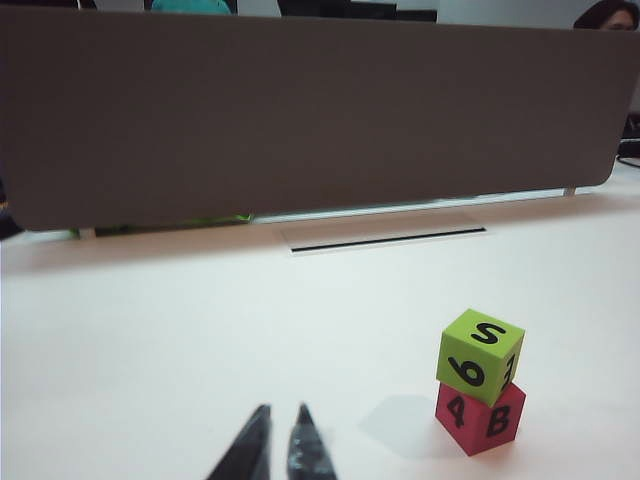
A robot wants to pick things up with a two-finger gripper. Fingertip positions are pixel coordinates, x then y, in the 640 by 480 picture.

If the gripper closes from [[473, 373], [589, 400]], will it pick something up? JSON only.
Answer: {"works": false, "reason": "finger_hits_object"}

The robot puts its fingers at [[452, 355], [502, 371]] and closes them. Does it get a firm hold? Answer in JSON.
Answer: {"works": false, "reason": "too_narrow"}

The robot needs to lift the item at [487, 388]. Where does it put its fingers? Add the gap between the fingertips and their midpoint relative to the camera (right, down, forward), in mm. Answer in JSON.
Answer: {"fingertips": [[430, 348], [530, 375]], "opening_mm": 82, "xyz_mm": [128, 103, 390]}

